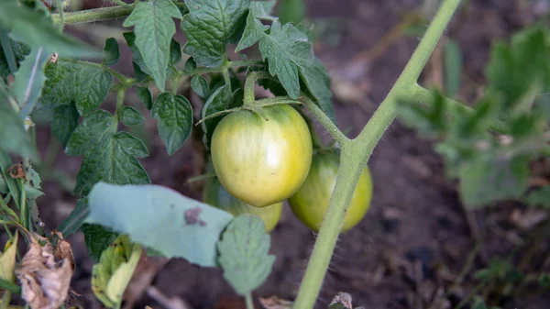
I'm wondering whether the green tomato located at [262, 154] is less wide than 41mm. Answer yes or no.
no
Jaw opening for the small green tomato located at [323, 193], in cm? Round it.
5cm
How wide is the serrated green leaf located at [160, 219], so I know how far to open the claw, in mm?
31mm
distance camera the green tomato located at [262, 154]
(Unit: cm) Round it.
48cm
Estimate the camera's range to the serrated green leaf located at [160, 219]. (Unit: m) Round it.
0.44m
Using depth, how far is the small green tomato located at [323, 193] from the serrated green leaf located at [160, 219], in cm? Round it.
14cm
